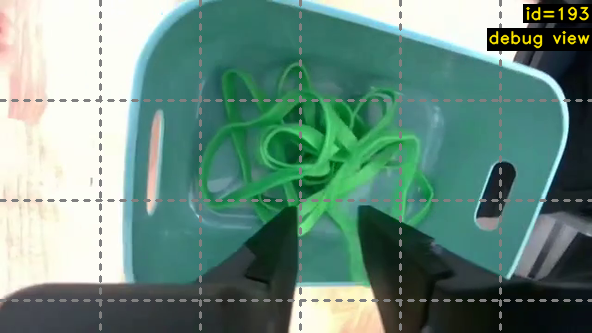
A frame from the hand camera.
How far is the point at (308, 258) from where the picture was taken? 14.4 cm
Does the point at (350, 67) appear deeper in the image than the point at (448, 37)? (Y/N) N
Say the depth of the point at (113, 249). 14.2 cm
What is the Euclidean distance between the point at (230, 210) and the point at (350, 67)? 8.9 cm
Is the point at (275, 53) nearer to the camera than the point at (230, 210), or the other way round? The point at (275, 53)
